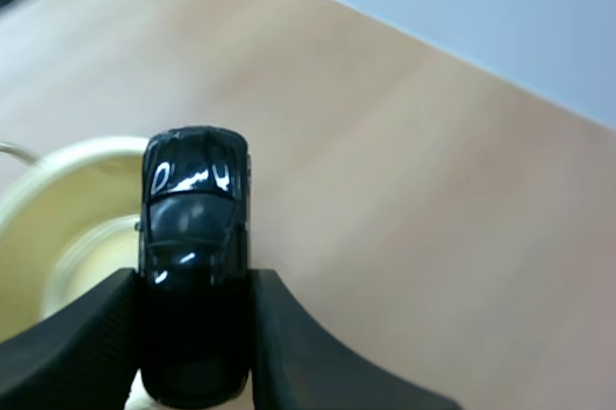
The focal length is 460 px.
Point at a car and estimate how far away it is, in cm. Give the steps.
Pixel: (194, 218)
Opposite edges: (191, 408), (193, 126)
Apparent span = sqrt((193 - 191)^2 + (408 - 126)^2) = 282 px
Actual span ≈ 7.1 cm
Distance from the camera = focal length * actual span / apparent span = 460 * 7.1 / 282 = 11.6 cm
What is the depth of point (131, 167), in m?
0.295
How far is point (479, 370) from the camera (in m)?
0.251
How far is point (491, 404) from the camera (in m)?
0.241
